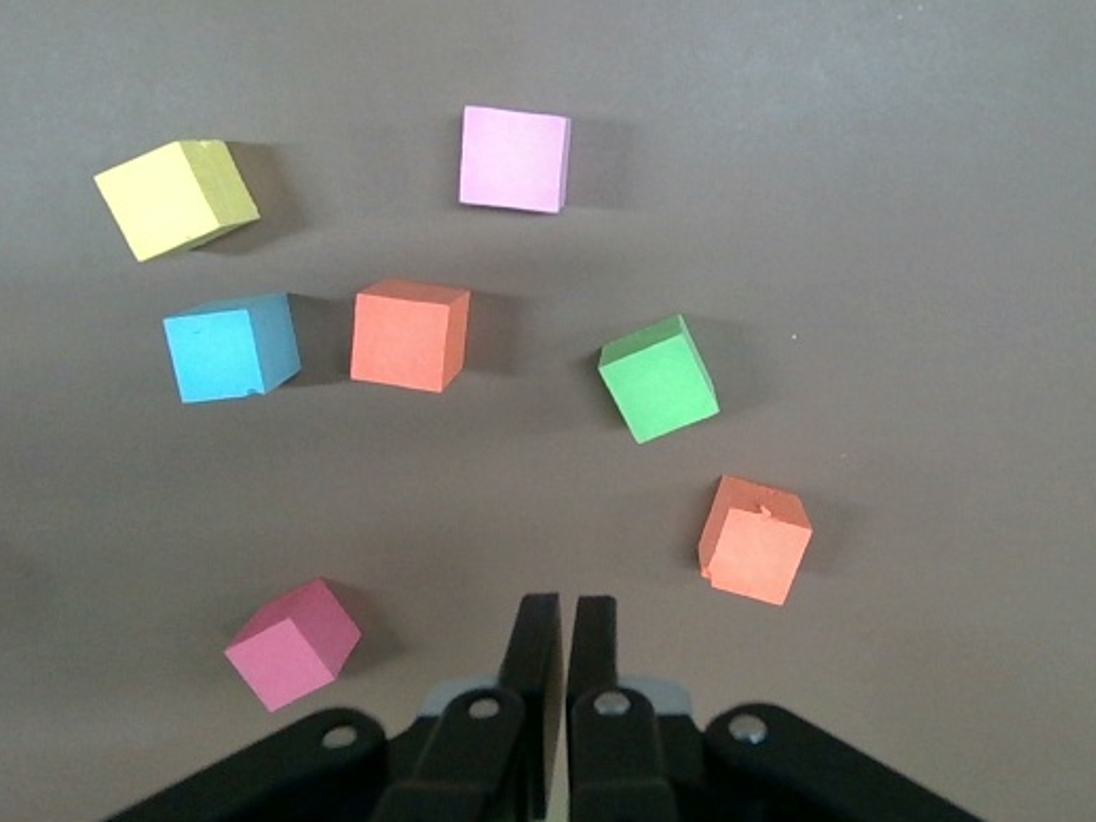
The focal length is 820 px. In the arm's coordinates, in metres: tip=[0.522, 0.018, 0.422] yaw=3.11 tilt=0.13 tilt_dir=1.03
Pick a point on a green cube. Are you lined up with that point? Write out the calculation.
Green cube: at (653, 370)
Going straight down, the gripper lands at: (640, 284)
Offset right in the picture ≈ 0.011 m
Offset up in the picture ≈ -0.048 m
Picture right, in the arm's axes = (cos(yaw), sin(yaw)) = (cos(3.11), sin(3.11)) = (-1.000, 0.032)
Picture up, in the arm's axes = (-sin(yaw), cos(yaw)) = (-0.032, -1.000)
Move = offset right · picture right + offset up · picture up = 0.011 · (-1.000, 0.032) + (-0.048) · (-0.032, -1.000) = (-0.009, 0.048) m
Goal = tip + move = (0.522, 0.018) + (-0.009, 0.048) = (0.513, 0.066) m
Distance to move = √((-0.009)² + 0.048²) = 0.049 m
Lined up (within 0.02 m)? 0.049 ≥ 0.02, so no
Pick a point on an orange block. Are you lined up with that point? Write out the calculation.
Orange block: at (757, 533)
Going straight down, the gripper lands at: (640, 284)
Offset right in the picture ≈ 0.081 m
Offset up in the picture ≈ -0.164 m
Picture right, in the arm's axes = (cos(yaw), sin(yaw)) = (cos(3.11), sin(3.11)) = (-1.000, 0.032)
Picture up, in the arm's axes = (-sin(yaw), cos(yaw)) = (-0.032, -1.000)
Move = offset right · picture right + offset up · picture up = 0.081 · (-1.000, 0.032) + (-0.164) · (-0.032, -1.000) = (-0.076, 0.167) m
Goal = tip + move = (0.522, 0.018) + (-0.076, 0.167) = (0.446, 0.185) m
Distance to move = √((-0.076)² + 0.167²) = 0.183 m
Lined up (within 0.02 m)? 0.183 ≥ 0.02, so no
